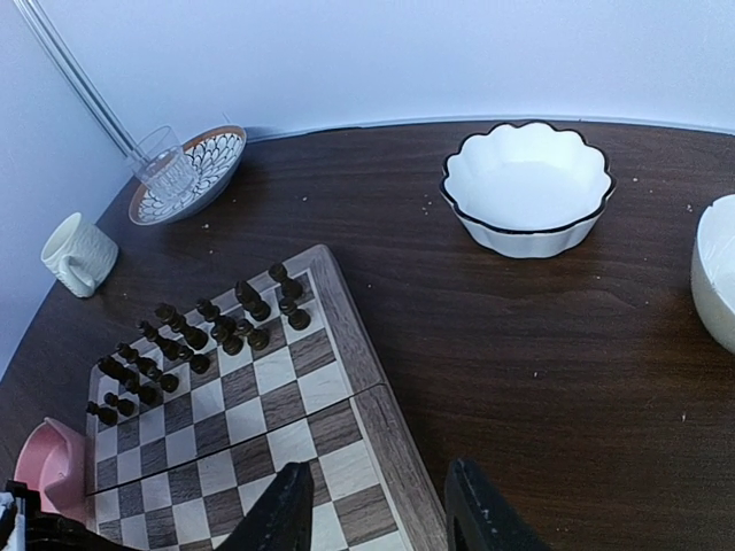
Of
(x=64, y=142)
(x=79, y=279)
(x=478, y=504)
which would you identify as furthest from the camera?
(x=64, y=142)

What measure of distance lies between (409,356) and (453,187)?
0.458 ft

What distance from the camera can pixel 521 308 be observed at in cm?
26.5

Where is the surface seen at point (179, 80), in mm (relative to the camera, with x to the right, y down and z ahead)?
(-316, -314, 531)

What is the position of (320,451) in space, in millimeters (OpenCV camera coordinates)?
(-32, 109, 220)

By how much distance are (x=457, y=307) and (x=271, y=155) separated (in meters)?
0.360

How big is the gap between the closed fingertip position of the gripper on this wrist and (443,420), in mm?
154

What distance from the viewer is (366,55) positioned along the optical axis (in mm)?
425

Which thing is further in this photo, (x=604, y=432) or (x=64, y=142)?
(x=64, y=142)

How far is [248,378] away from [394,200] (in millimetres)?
213

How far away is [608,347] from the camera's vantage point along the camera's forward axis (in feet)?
0.740

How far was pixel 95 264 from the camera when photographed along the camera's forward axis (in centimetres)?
44.9

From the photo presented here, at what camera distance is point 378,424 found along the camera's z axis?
22.0 centimetres

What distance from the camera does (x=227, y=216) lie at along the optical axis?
452 mm

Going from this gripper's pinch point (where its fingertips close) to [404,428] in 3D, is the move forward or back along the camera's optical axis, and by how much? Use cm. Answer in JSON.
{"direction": "forward", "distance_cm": 12.7}

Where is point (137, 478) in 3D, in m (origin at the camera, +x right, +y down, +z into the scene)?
(-0.186, 0.162, 0.238)

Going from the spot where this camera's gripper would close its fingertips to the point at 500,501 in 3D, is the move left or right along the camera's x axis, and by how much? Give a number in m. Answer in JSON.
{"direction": "right", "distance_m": 0.025}

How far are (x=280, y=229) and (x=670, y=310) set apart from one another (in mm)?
365

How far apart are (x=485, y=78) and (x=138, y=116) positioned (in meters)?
0.637

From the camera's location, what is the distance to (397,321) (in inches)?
11.43

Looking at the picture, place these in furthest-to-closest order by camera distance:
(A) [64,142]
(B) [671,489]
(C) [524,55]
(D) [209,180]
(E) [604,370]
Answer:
(A) [64,142] → (D) [209,180] → (C) [524,55] → (E) [604,370] → (B) [671,489]

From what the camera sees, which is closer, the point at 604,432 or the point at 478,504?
the point at 478,504

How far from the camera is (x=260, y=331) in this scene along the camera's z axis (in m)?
0.279

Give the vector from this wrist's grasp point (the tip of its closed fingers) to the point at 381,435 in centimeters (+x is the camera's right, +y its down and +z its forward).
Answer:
(0.3, 4.1, 12.3)

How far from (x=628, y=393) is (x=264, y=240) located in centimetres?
35.6

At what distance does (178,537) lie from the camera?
0.202 m
